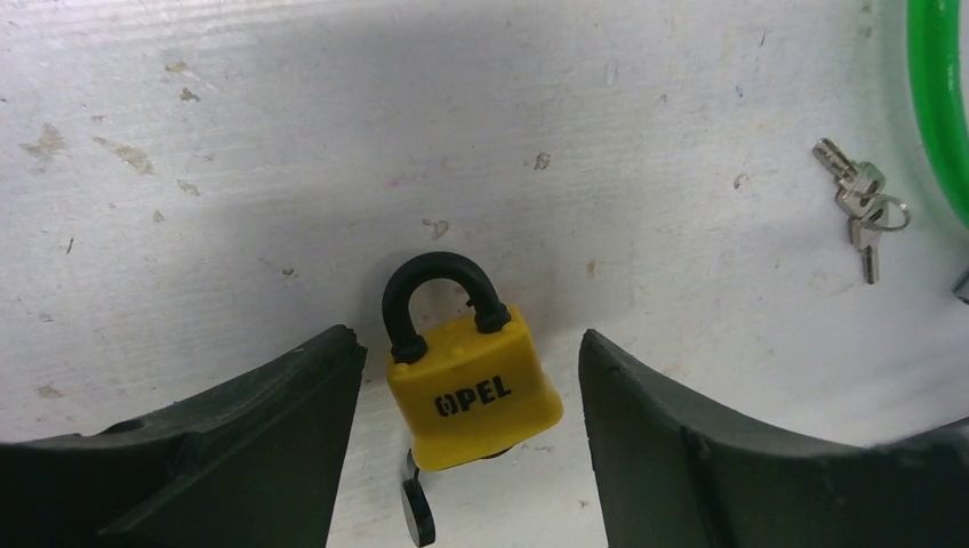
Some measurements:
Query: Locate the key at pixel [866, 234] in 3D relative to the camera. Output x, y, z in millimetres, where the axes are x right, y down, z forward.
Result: (158, -19, 200)
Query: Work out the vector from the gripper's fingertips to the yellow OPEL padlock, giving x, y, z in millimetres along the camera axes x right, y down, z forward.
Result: (3, 17, -4)
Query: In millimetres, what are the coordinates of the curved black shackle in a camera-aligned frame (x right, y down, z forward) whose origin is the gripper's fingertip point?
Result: (-8, -21, -4)
